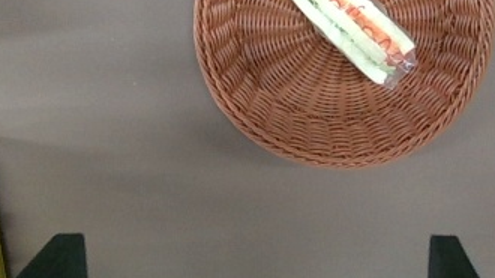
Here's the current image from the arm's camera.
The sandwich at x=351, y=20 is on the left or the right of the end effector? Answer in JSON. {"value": "right"}
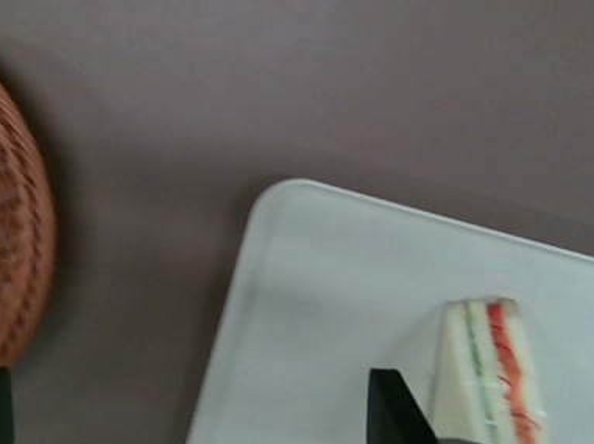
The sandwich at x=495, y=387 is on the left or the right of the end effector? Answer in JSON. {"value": "right"}
